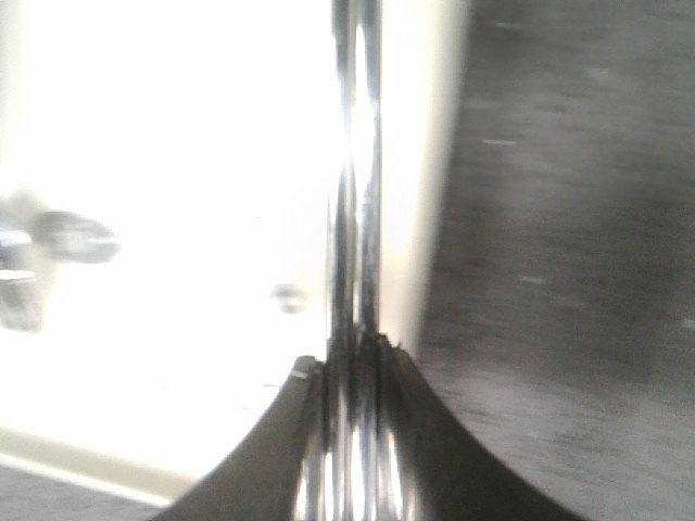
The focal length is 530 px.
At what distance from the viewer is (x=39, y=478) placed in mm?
207

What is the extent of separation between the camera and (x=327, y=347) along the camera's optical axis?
0.12m

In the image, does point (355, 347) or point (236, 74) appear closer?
point (355, 347)

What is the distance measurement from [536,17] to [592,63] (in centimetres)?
2.1

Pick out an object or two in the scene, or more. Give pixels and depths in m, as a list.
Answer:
- chopsticks [357,162]: 0.104 m
- bright tray [163,216]: 0.178 m
- shiny metal rods [355,216]: 0.106 m

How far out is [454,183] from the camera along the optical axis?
0.17 meters

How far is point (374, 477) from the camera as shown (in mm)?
100

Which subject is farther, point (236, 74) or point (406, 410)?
point (236, 74)

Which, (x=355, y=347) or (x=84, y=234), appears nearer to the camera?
(x=355, y=347)

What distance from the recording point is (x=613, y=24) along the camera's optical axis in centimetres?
15.5

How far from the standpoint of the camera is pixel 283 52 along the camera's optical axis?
6.46 inches

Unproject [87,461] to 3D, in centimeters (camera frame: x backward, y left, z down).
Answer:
(-19.9, 9.5, 7.9)

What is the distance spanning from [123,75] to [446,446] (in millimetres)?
151

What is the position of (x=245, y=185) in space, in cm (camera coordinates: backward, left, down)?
(-17.3, 3.2, -2.0)

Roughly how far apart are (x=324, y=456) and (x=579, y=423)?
0.378 ft

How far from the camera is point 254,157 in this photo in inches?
6.72

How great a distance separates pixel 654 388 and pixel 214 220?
0.499ft

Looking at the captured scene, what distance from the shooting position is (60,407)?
0.647 feet
